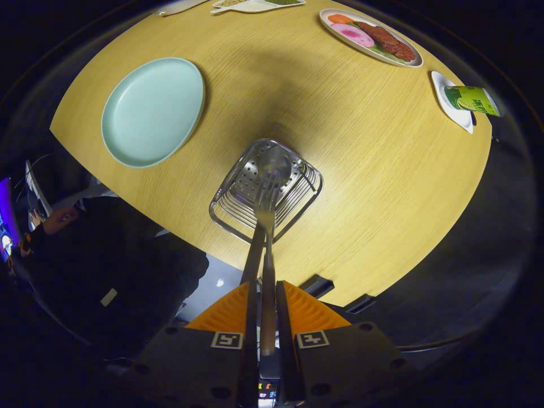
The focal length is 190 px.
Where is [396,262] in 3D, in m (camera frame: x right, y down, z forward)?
(0.253, 0.131, 0.294)

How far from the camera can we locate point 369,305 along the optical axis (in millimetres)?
320

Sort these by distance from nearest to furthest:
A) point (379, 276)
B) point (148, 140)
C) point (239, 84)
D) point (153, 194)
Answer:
point (239, 84), point (148, 140), point (153, 194), point (379, 276)

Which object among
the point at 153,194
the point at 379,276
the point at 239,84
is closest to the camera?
the point at 239,84

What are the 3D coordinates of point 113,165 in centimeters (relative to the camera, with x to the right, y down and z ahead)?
(-30.0, -8.9, 24.9)

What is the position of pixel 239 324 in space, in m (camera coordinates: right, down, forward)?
(-0.017, 0.073, 0.078)

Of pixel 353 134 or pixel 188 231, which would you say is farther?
pixel 188 231

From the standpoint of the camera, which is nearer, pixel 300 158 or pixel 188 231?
pixel 300 158

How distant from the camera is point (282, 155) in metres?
0.23

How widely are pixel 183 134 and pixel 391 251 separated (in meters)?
0.41

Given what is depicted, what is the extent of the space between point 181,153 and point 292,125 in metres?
0.17

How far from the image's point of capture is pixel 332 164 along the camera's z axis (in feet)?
0.79

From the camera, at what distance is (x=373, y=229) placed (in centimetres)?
27.3

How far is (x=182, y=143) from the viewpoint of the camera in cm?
21.5

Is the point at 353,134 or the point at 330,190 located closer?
the point at 353,134

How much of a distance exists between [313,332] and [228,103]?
0.923ft

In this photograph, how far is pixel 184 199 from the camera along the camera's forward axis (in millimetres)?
274

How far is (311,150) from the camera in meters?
0.23

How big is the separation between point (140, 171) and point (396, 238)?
1.535ft

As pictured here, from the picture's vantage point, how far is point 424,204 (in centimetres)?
23.7

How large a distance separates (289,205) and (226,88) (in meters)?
0.21

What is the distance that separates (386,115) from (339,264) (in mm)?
297

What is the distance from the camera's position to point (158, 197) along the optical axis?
274 mm
